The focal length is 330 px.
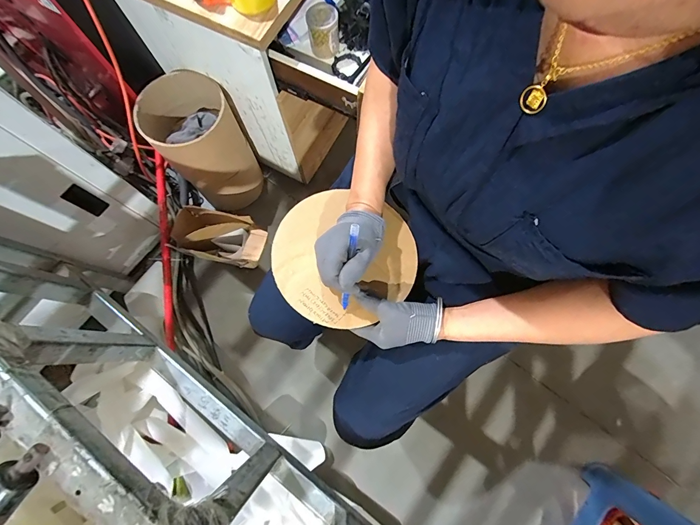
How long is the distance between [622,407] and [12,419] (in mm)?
1280

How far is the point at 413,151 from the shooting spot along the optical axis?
311 mm

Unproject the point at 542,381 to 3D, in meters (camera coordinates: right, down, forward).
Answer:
(0.554, 0.343, 0.964)

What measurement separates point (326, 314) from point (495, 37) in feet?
1.069

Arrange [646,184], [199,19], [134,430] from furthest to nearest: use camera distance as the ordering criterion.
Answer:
1. [134,430]
2. [199,19]
3. [646,184]

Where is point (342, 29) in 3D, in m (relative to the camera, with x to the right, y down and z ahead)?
(-0.018, -0.535, 0.768)

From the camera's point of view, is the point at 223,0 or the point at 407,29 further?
the point at 223,0

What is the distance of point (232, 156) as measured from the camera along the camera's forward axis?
3.002 ft

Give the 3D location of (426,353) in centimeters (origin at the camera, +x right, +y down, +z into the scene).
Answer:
(10.5, 12.5, 45.9)

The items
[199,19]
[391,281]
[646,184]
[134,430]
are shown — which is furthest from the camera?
[134,430]

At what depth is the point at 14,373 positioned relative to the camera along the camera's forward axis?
36.1 centimetres

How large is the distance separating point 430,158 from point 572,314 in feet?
0.767

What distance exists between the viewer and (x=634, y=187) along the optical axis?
0.206 meters

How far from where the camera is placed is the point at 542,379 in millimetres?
965

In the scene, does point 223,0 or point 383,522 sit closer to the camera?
point 223,0

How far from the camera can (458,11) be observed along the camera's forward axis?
0.762 ft

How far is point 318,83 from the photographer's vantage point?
2.255 ft

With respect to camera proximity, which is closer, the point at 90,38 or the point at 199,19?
the point at 199,19

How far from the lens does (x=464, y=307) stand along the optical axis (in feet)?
1.410

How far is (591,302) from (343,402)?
0.339 metres

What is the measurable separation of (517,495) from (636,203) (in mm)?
994

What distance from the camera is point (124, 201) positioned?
2.818ft

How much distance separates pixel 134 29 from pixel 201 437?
1.004m
